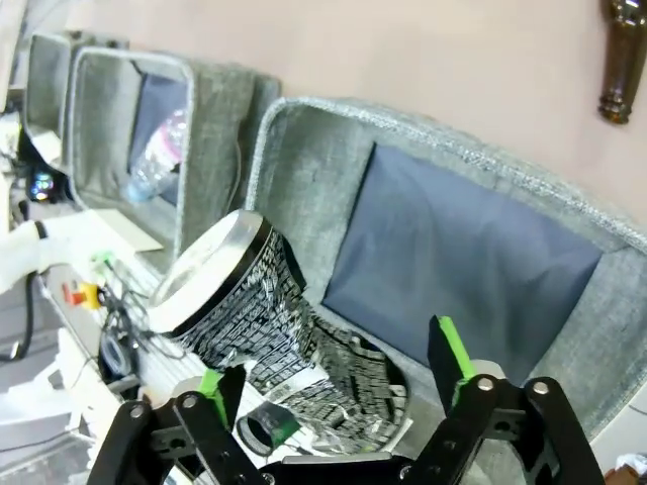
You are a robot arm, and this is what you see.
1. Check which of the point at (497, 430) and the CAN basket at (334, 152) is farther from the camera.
That's the CAN basket at (334, 152).
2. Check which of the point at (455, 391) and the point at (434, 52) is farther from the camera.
That's the point at (434, 52).
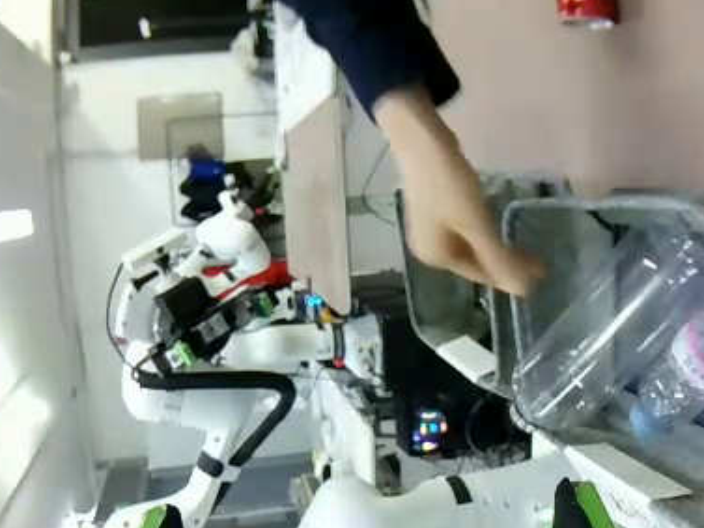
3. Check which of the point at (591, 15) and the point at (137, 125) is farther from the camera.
That's the point at (137, 125).
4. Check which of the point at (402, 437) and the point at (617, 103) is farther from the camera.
That's the point at (402, 437).
